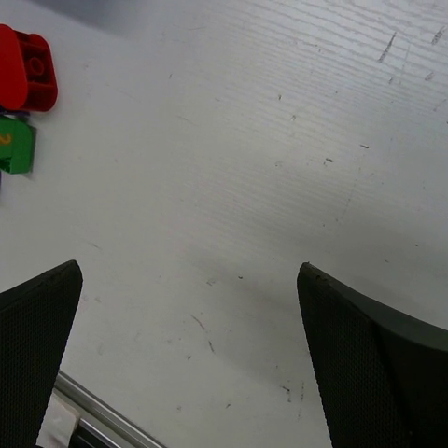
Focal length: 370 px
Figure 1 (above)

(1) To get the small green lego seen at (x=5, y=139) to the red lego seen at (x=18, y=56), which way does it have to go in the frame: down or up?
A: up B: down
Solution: A
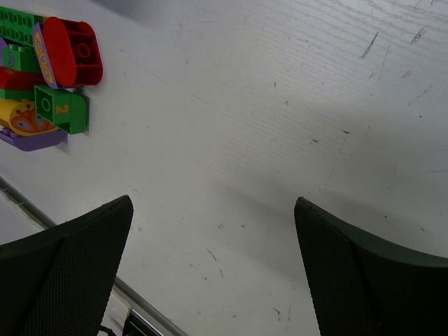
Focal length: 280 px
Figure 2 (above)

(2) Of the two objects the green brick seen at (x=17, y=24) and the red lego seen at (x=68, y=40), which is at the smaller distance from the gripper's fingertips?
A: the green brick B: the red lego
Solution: B
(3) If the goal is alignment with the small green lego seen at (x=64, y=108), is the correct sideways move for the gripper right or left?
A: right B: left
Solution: B
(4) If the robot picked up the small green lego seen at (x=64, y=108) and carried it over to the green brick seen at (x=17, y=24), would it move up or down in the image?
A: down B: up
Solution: B
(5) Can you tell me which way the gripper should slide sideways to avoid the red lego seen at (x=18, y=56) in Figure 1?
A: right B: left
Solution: A
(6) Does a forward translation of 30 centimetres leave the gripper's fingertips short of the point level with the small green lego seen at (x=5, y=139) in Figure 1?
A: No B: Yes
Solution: A
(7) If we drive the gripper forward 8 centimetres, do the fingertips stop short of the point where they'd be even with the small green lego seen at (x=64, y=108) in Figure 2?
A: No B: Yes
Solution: B
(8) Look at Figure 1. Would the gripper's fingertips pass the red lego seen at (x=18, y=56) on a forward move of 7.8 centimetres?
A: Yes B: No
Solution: B
